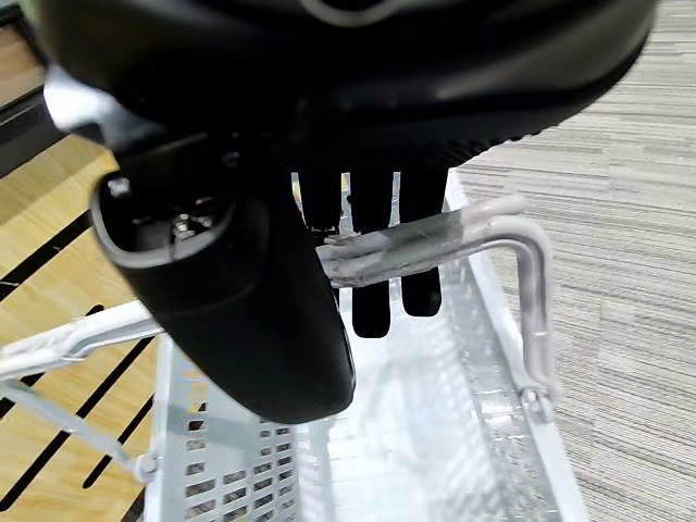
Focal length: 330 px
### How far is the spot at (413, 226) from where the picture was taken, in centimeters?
9.3 cm

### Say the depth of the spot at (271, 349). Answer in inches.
2.6 in

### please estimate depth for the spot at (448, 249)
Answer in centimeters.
9.1 cm

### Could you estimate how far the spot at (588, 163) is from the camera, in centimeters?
96.7 cm

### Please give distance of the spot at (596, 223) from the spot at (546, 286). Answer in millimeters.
913 mm

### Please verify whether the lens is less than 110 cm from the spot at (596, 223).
yes

